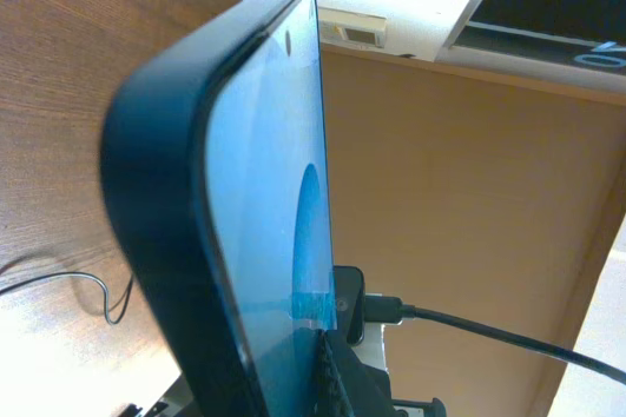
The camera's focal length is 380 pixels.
Aligning the claw with the phone in the gripper's own frame takes one centimetre left and six centimetres up.
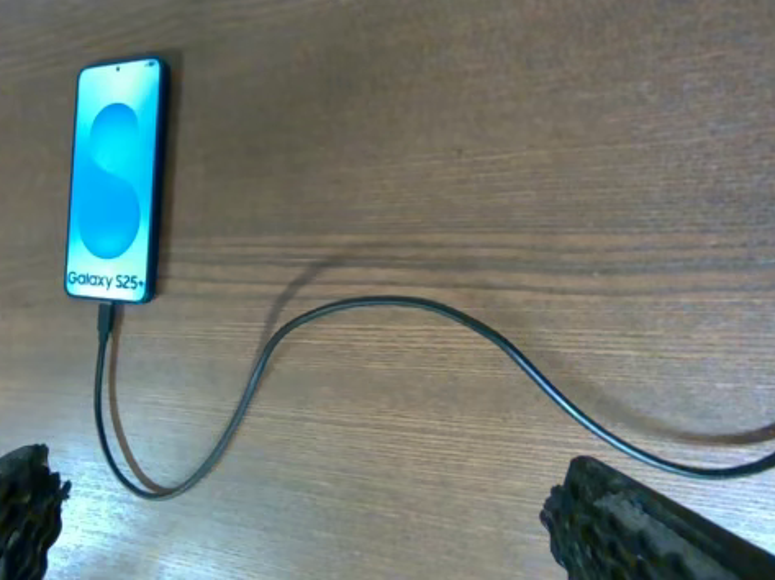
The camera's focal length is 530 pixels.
Aligning the claw with the phone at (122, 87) in the gripper's own frame takes thirteen centimetres left and four centimetres up.
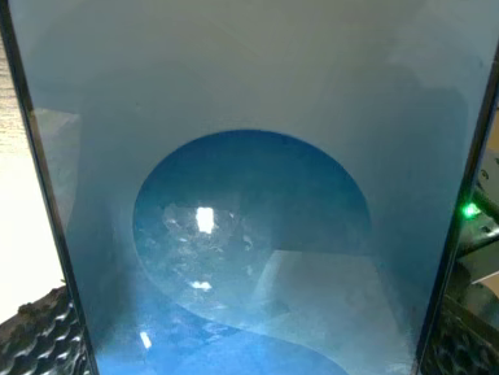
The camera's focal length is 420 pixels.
Aligning the claw with the phone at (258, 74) in the gripper's own frame takes zero centimetres right and six centimetres up.
